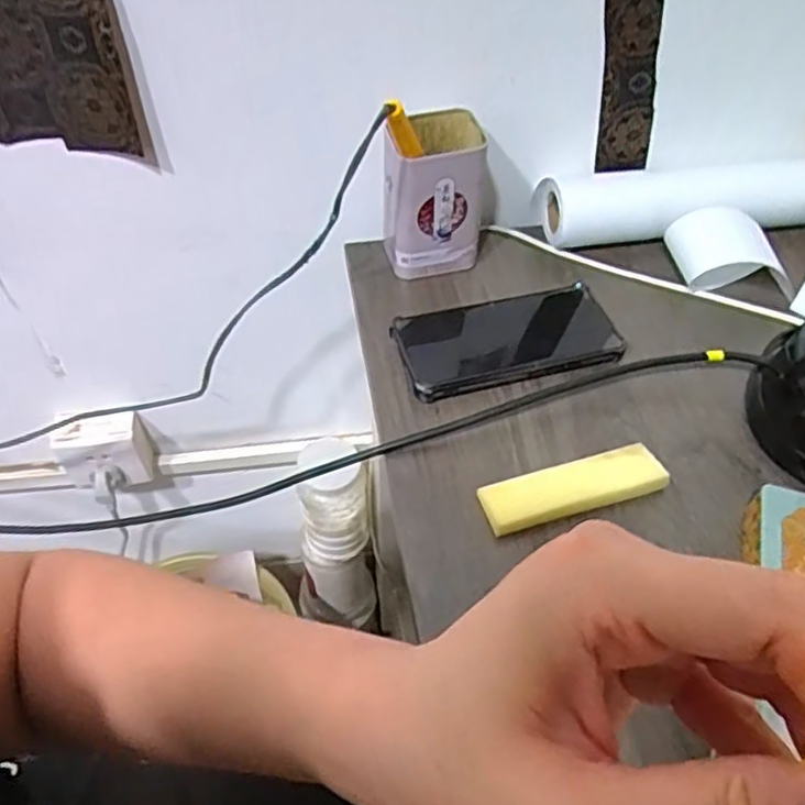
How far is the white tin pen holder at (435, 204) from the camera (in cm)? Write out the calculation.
Edge pixels: (434, 111), (434, 276)
Actual size ≈ 13.3 cm
Apparent size = 276 - 111 = 165 px
Focal length ≈ 730 px
Distance = focal length · actual size / apparent size = 730 · 13.3 / 165 = 58.8 cm
